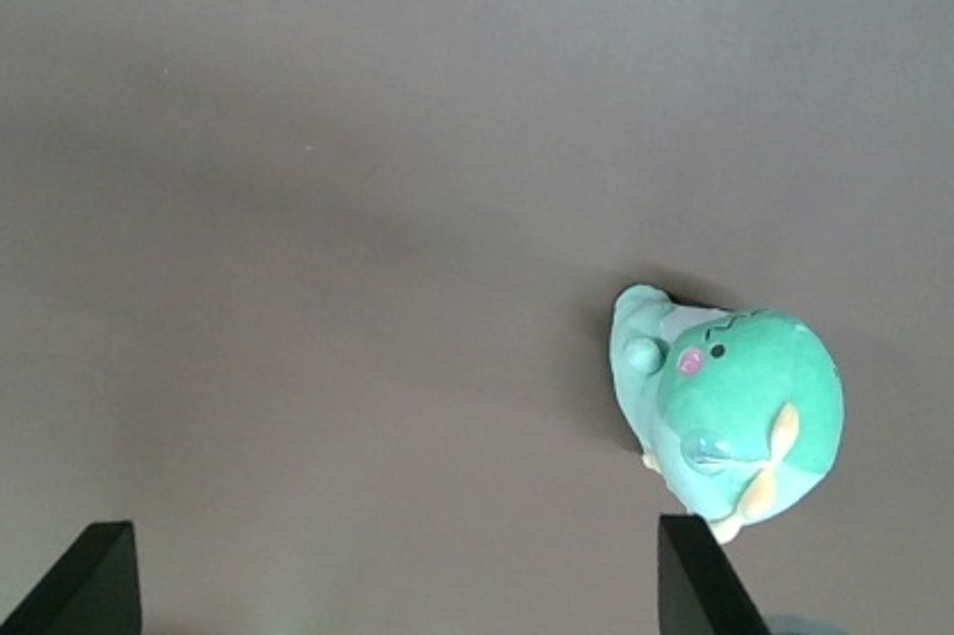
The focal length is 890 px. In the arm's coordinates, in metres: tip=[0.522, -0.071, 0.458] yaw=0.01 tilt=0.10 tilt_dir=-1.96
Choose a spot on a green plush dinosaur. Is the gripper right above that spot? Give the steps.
Green plush dinosaur: pixel (736, 407)
Going straight down, the gripper lands at: (460, 161)
Gap right in the image ≈ 0.149 m
Gap up in the image ≈ -0.108 m
Image right, in the arm's axes = (cos(yaw), sin(yaw)) = (cos(0.01), sin(0.01)) = (1.000, 0.010)
Image up, in the arm's axes = (-sin(yaw), cos(yaw)) = (-0.010, 1.000)
Move = gap right × image right + gap up × image up = 0.149 × (1.000, 0.010) + (-0.108) × (-0.010, 1.000) = (0.150, -0.107) m
Goal = tip + move = (0.522, -0.071) + (0.150, -0.107) = (0.672, -0.178) m
Length of the move = √(0.150² + (-0.107)²) = 0.184 m
Lined up (within 0.02 m)? 0.184 ≥ 0.02, so no
